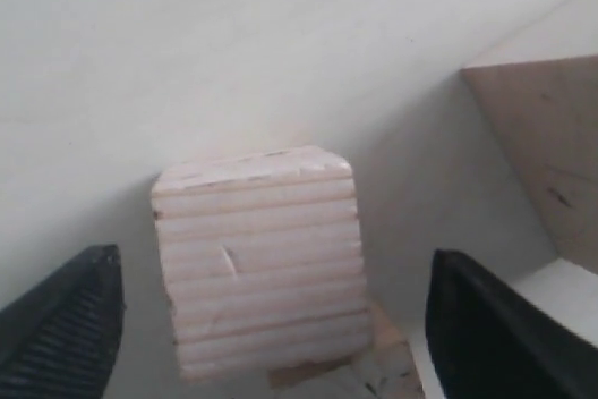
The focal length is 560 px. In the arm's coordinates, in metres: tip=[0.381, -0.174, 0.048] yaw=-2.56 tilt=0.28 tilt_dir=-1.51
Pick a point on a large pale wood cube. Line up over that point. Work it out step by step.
Large pale wood cube: pixel (259, 244)
Spot straight below the gripper: (272, 261)
Error right in the image ≈ -0.003 m
Error up in the image ≈ 0.004 m
Image right, in the arm's axes = (cos(yaw), sin(yaw)) = (cos(-2.56), sin(-2.56)) = (-0.836, -0.549)
Image up, in the arm's axes = (-sin(yaw), cos(yaw)) = (0.549, -0.836)
Move = error right · image right + error up · image up = -0.003 · (-0.836, -0.549) + 0.004 · (0.549, -0.836) = (0.005, -0.002) m
Goal = tip + move = (0.381, -0.174) + (0.005, -0.002) = (0.386, -0.176) m
Length of the move = √(0.005² + (-0.002)²) = 0.005 m
Lined up before moving (within 0.02 m)? 0.005 < 0.02, so yes
